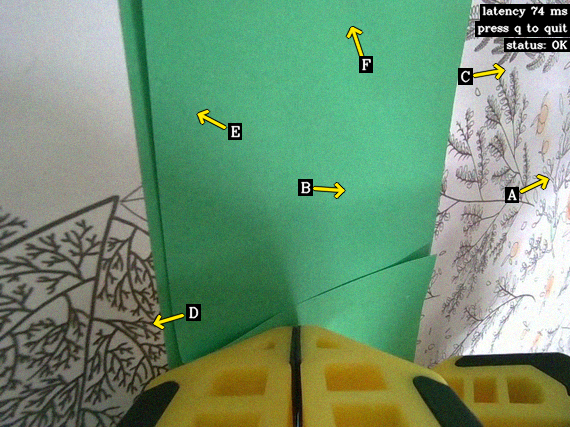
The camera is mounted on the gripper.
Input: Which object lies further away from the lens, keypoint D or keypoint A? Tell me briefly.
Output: It's keypoint A.
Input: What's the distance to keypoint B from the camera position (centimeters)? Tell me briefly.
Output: I'd say 9.2 centimetres.
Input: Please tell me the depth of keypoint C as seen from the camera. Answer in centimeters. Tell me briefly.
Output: Roughly 13.0 centimetres from the viewpoint.
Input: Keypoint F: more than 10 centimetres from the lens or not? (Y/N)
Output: N.
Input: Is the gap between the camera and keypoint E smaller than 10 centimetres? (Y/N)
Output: Y.
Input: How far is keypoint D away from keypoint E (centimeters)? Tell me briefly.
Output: It's about 4.2 centimetres.
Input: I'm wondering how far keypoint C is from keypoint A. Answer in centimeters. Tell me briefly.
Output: Best guess: 9.1 centimetres.
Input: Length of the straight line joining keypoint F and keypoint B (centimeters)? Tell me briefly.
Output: About 3.9 centimetres apart.
